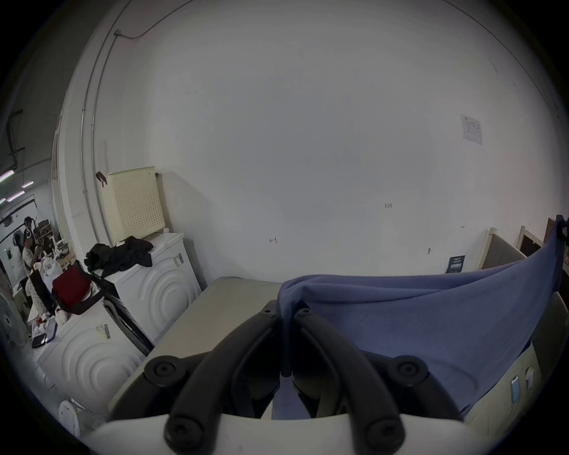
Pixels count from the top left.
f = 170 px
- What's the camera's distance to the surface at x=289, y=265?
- Roughly 101.0 cm from the viewpoint.
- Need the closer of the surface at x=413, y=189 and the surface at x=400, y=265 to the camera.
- That's the surface at x=413, y=189.
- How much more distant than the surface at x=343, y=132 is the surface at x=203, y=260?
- The surface at x=203, y=260 is 47.6 cm farther back.
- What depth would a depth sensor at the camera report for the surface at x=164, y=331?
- Depth: 70.6 cm.
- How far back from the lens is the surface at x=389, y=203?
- That's 75.6 cm.
